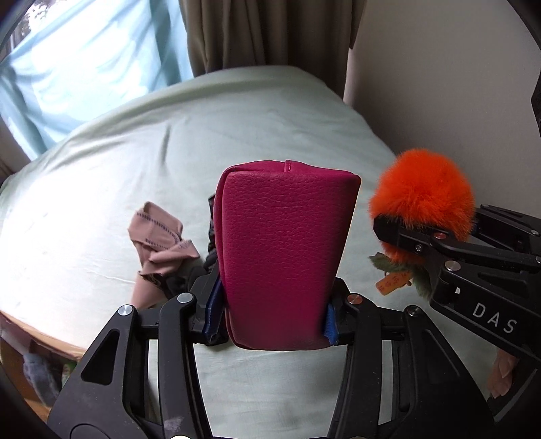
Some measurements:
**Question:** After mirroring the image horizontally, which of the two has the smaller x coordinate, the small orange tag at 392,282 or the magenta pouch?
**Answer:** The small orange tag.

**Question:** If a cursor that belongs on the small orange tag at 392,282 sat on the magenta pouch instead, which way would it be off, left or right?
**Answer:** Left.

